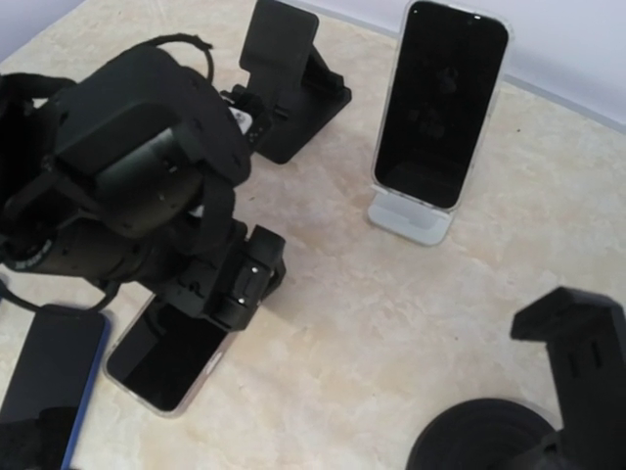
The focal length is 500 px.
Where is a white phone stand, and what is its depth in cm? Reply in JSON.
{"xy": [424, 224], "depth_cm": 40.0}
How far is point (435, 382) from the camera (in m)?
0.338
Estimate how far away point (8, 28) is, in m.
0.631
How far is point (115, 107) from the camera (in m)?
0.172
